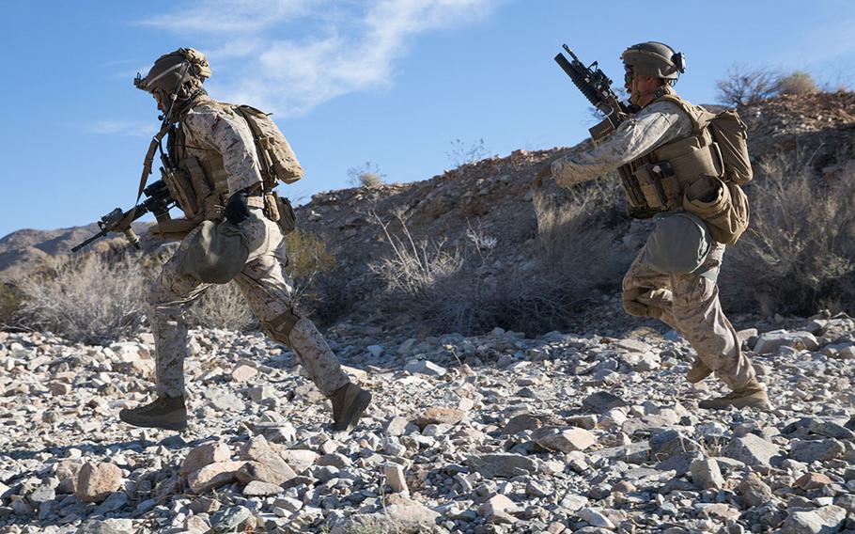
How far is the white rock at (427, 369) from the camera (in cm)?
652.3
